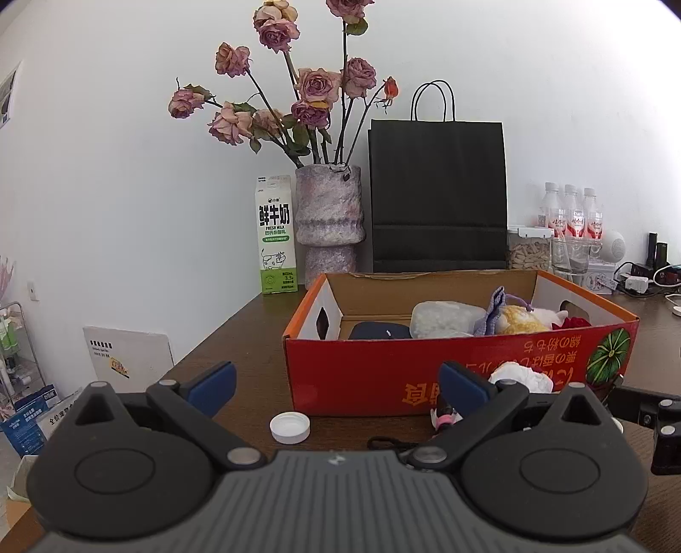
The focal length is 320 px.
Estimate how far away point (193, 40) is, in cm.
59.8
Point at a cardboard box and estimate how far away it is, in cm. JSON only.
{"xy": [336, 375], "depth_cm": 22.5}
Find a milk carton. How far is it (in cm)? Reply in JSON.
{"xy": [277, 273], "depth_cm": 61.7}
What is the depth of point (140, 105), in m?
0.66
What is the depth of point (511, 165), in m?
0.60
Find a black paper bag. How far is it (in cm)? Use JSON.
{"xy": [438, 177], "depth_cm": 53.1}
